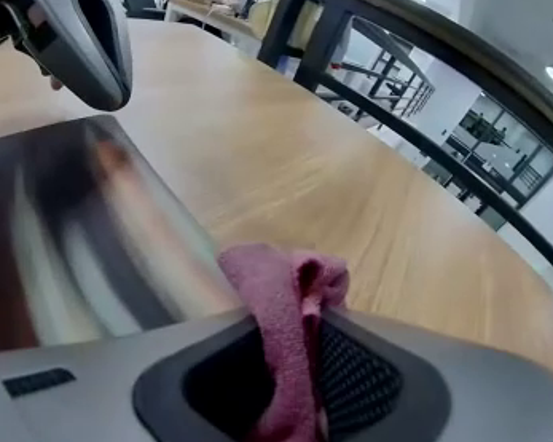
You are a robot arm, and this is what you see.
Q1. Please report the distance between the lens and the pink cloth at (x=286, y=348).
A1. about 8.7 cm

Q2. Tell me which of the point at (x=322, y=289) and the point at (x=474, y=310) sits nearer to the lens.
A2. the point at (x=322, y=289)

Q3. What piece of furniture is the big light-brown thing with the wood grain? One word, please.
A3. Table

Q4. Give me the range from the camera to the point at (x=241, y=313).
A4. about 9.7 cm

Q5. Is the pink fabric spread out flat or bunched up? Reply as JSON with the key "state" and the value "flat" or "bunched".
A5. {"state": "bunched"}

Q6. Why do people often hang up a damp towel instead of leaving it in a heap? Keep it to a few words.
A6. So it dries faster

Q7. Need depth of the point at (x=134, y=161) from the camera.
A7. about 15.6 cm

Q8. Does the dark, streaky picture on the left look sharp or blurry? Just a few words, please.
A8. Quite blurry

